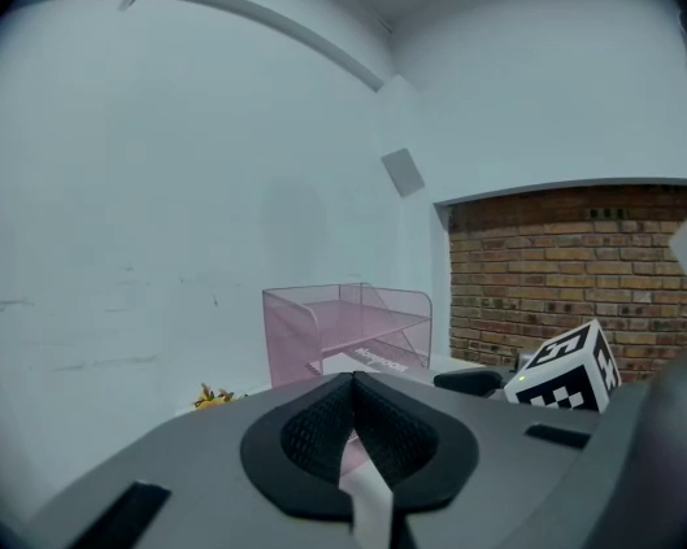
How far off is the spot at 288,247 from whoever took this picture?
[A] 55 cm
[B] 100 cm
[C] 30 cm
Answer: A
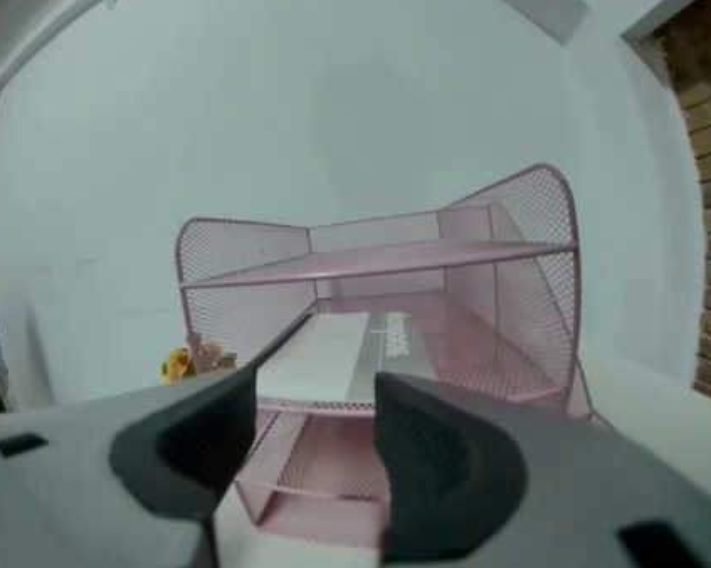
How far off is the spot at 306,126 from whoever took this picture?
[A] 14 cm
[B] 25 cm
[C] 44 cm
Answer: C
